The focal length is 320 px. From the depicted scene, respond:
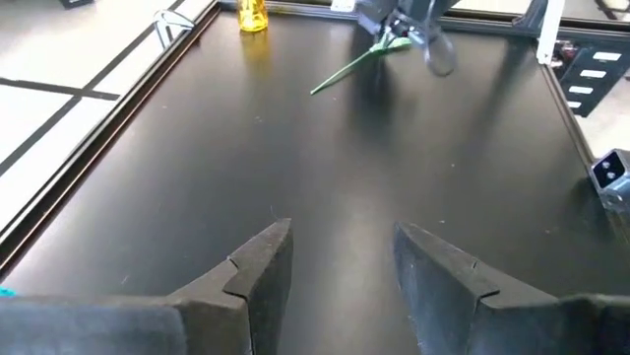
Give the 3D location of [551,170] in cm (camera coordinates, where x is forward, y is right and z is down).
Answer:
(46.2, 34.4, -1.5)

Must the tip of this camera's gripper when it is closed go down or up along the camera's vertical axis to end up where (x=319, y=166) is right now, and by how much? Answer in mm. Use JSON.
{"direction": "up", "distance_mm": 39}

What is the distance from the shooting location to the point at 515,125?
0.520 m

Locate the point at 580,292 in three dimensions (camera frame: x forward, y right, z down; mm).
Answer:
(353, 295, 126)

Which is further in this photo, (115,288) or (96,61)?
(96,61)

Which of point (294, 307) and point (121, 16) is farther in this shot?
point (121, 16)

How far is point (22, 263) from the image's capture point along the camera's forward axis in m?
0.373

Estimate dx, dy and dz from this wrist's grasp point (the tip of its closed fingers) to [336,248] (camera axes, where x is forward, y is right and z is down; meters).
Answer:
(0.276, 0.013, 0.063)

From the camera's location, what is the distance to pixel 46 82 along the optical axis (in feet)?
6.591

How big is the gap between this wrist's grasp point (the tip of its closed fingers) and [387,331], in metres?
0.265

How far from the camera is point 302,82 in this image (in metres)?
0.591

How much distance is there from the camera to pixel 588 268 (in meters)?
0.370

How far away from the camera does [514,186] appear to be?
0.444 m

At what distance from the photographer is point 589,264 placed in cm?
37.4

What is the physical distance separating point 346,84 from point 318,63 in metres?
0.085

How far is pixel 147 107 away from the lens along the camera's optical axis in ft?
1.793

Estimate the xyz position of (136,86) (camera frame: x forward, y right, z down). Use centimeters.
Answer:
(56.0, -32.0, -16.6)

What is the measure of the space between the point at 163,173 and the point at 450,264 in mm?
461

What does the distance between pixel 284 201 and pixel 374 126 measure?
200 mm

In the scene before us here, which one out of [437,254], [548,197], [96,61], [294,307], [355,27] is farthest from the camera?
[96,61]

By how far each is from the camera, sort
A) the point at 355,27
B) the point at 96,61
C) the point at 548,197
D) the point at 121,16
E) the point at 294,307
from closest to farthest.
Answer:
the point at 294,307 → the point at 548,197 → the point at 355,27 → the point at 96,61 → the point at 121,16

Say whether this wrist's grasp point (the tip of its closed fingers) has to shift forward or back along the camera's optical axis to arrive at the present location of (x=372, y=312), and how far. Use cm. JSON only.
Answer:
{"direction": "forward", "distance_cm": 23.1}

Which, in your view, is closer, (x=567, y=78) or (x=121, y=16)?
(x=567, y=78)

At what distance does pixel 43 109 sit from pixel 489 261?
2371 millimetres

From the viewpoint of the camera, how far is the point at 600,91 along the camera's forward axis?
28.95 inches

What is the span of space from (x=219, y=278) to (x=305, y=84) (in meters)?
0.559

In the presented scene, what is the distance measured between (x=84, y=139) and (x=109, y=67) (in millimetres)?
2058
